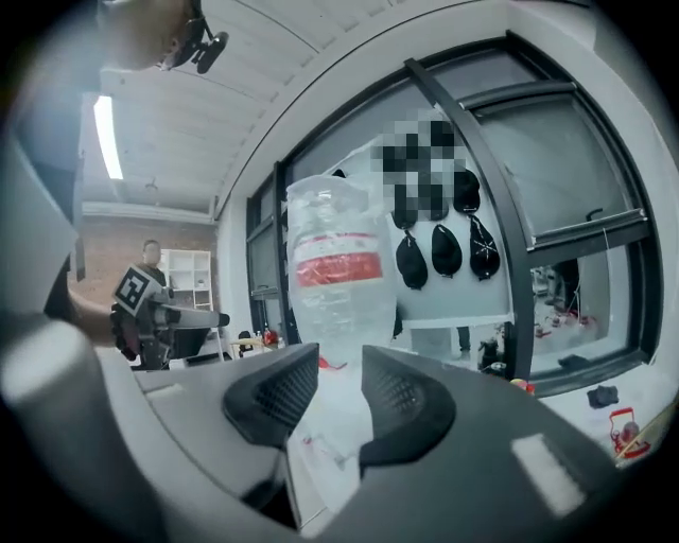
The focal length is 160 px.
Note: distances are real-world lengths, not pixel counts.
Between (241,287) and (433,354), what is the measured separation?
2.32 meters

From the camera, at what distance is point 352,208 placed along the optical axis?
33.0cm

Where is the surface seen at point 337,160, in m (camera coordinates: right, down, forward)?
(-0.046, -0.884, 1.213)

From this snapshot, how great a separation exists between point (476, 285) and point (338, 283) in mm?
708

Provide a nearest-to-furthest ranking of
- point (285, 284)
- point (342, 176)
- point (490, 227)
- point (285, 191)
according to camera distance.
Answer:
point (490, 227) → point (342, 176) → point (285, 284) → point (285, 191)

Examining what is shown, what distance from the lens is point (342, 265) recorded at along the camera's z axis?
31.9 centimetres

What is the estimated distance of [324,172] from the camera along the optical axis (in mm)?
1311

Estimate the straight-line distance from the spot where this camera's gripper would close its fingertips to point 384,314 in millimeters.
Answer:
248

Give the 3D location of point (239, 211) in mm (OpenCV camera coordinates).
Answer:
(-1586, -829, 2140)

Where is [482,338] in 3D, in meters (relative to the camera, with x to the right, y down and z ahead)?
(0.713, 0.376, 0.633)

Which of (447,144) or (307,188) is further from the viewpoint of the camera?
(447,144)

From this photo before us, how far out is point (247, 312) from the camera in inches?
80.27

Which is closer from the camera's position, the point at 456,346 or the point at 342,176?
the point at 456,346

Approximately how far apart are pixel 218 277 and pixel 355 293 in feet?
10.56

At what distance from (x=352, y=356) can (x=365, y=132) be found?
144.3 centimetres

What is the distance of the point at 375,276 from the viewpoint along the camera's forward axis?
13.06 inches

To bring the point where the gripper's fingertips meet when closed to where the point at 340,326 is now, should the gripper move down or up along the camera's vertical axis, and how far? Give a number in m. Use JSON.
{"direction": "down", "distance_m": 0.067}

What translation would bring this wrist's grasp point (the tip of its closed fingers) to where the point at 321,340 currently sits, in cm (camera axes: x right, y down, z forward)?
(-3.9, 10.7, 21.7)

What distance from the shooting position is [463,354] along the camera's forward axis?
2.260ft

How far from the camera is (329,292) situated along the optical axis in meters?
0.32

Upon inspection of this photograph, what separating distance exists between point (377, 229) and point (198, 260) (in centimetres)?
325.7

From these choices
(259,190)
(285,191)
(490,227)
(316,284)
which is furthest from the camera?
(259,190)

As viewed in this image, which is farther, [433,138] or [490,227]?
[433,138]

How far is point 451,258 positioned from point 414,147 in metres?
0.66

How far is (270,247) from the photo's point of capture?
5.743ft

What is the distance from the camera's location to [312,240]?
1.103ft

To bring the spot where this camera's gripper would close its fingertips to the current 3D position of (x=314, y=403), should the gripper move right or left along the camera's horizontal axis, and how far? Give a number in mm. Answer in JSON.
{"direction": "left", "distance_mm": 53}
